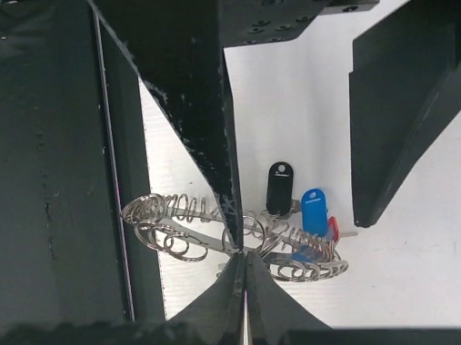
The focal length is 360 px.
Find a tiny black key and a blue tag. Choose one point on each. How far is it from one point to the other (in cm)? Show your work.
Tiny black key: pixel (280, 180), depth ≈ 31.3 cm
Blue tag: pixel (315, 211), depth ≈ 30.9 cm
Gap in the image plane ≈ 4.0 cm
Depth gap = 31.3 - 30.9 = 0.4 cm
Straight-line distance = sqrt(gap in the image plane^2 + depth gap^2) = sqrt(4.0^2 + 0.4^2) = 4.0 cm
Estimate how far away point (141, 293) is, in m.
0.334
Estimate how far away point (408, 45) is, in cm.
11.0
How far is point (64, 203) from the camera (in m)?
0.326
